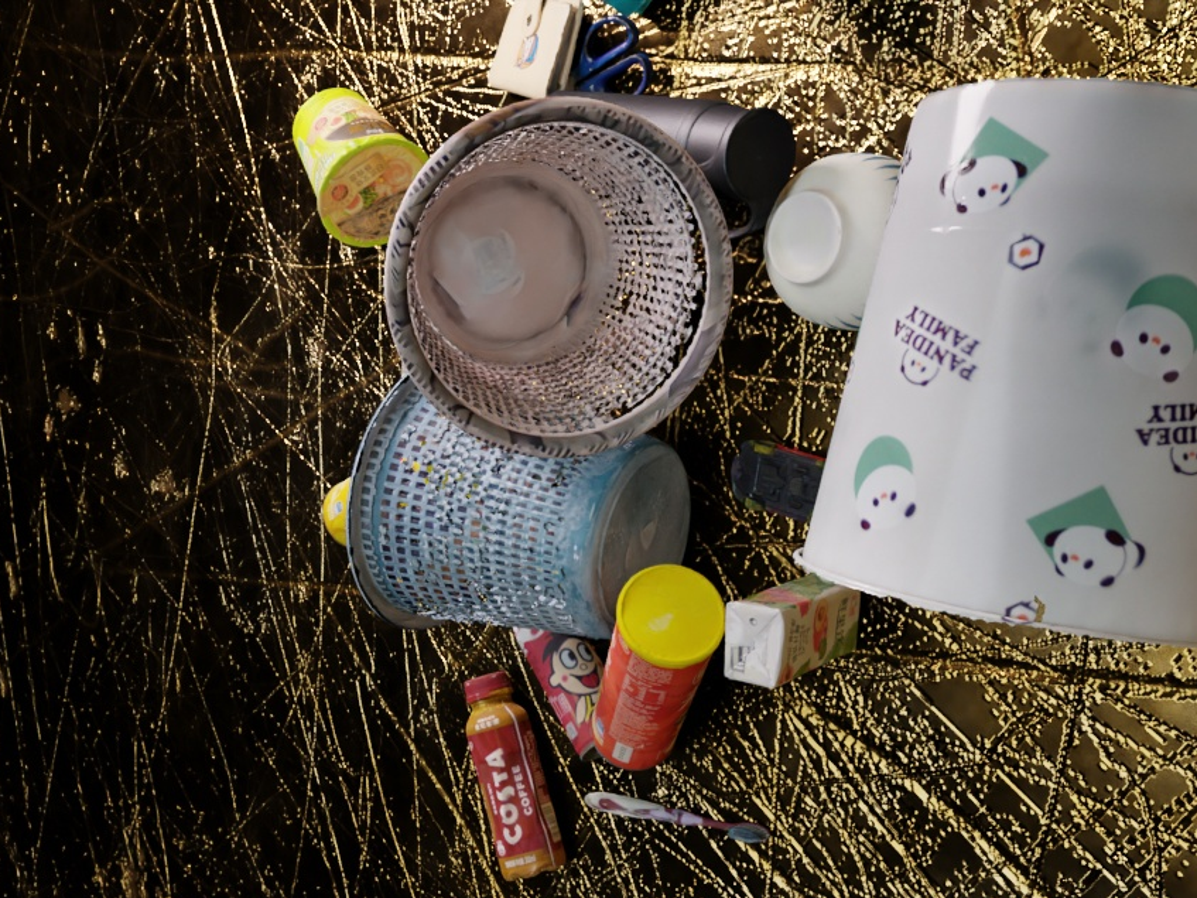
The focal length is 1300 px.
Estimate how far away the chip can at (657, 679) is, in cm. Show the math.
Edge pixels: (681, 565), (638, 770)
Real size across the line of sight ≈ 15.0 cm
Size in pixels = sqrt((681 - 638)^2 + (770 - 565)^2) = 209 px
Depth = focal length * real size / size in pixels = 1300 * 15.0 / 209 = 93.3 cm
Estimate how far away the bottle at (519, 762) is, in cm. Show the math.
Edge pixels: (486, 673), (537, 874)
Real size across the line of sight ≈ 18.0 cm
Size in pixels = sqrt((537 - 486)^2 + (874 - 673)^2) = 207 px
Depth = focal length * real size / size in pixels = 1300 * 18.0 / 207 = 113.0 cm
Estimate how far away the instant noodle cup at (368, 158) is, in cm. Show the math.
Edge pixels: (294, 117), (397, 209)
Real size across the line of sight ≈ 12.7 cm
Size in pixels = sqrt((397 - 294)^2 + (209 - 117)^2) = 138 px
Depth = focal length * real size / size in pixels = 1300 * 12.7 / 138 = 119.6 cm
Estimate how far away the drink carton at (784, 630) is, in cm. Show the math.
Edge pixels: (724, 654), (859, 607)
Real size across the line of sight ≈ 9.5 cm
Size in pixels = sqrt((859 - 724)^2 + (654 - 607)^2) = 143 px
Depth = focal length * real size / size in pixels = 1300 * 9.5 / 143 = 86.4 cm
